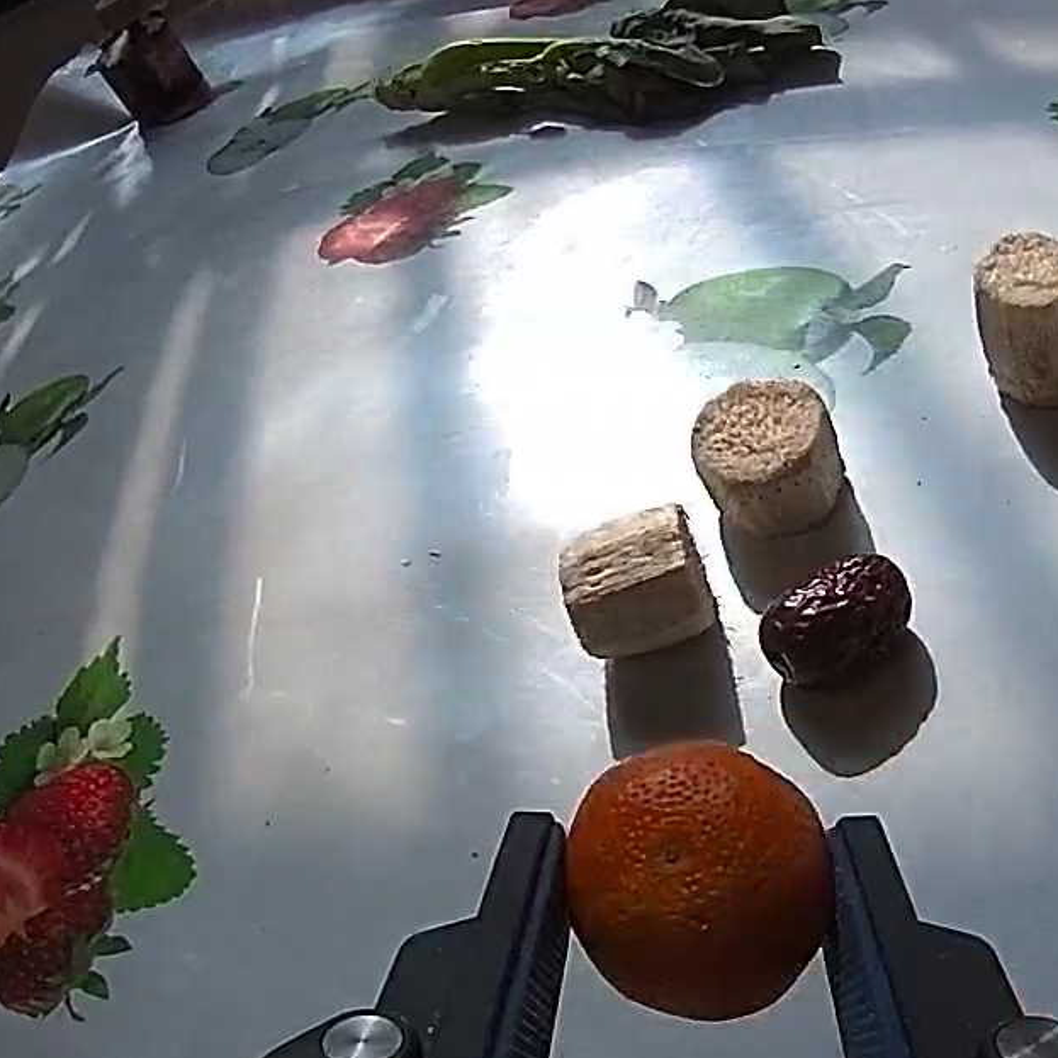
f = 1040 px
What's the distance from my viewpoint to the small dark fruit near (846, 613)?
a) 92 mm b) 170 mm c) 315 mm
b
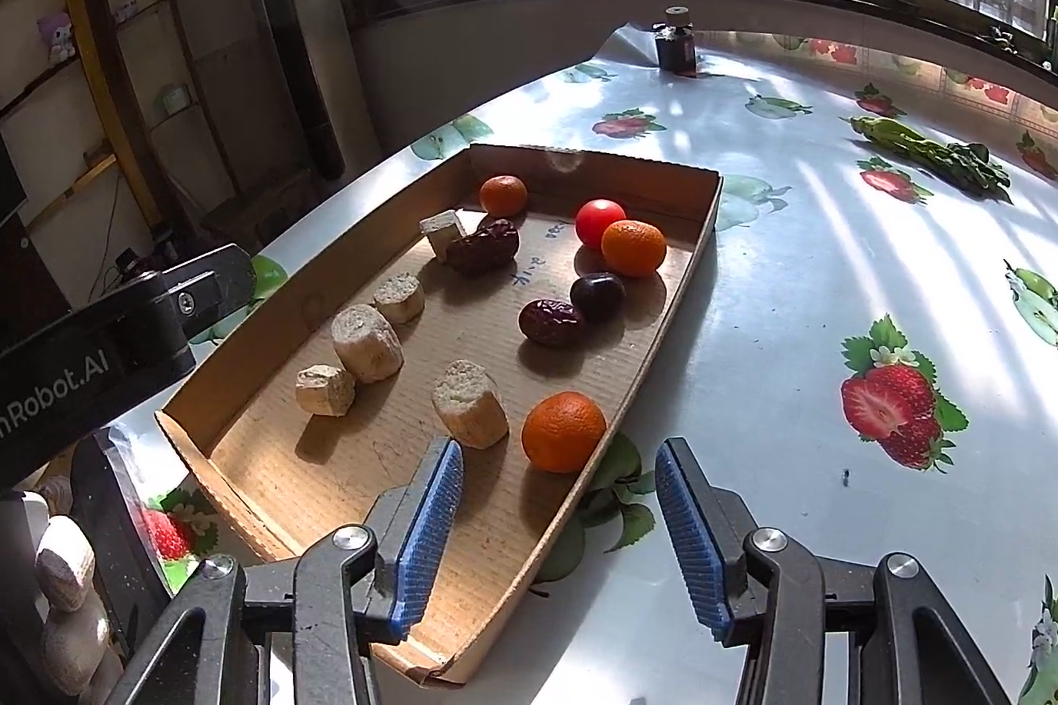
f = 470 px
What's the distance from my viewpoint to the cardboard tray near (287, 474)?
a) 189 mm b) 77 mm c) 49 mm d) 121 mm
a
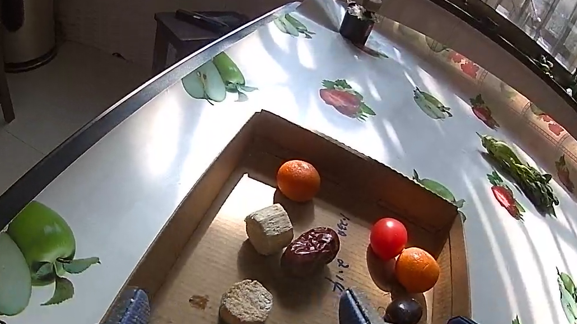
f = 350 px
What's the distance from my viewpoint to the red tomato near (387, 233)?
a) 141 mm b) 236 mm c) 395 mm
b
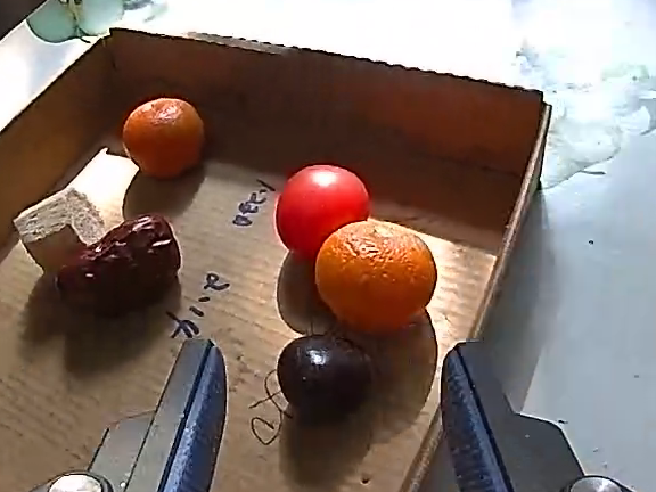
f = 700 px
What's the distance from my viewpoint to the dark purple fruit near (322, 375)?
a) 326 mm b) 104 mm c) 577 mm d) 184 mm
d
